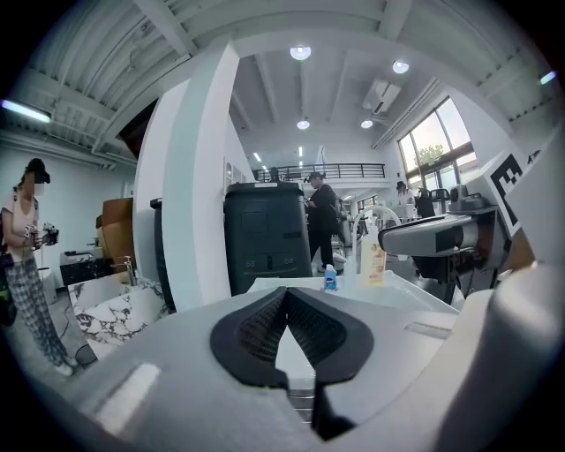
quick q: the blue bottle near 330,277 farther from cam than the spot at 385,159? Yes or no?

No

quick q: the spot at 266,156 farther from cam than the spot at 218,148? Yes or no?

Yes

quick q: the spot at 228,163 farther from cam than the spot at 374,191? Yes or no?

No

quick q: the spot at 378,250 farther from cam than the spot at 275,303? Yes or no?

Yes

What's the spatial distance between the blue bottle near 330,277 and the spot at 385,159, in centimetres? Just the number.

729

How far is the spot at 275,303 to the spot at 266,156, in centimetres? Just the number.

663

